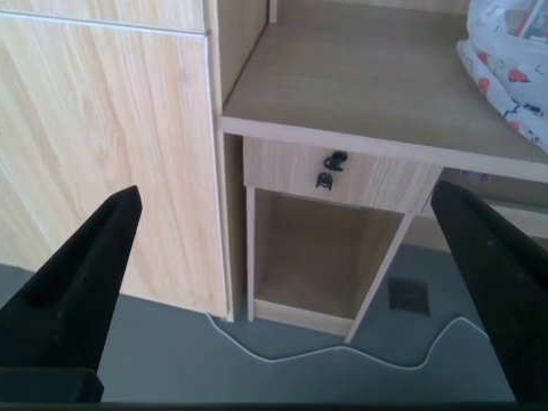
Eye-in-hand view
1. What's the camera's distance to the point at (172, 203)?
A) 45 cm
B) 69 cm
B
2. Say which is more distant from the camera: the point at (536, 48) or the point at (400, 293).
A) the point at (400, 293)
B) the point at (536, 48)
A
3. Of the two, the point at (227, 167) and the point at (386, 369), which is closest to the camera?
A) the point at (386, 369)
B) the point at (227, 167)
B
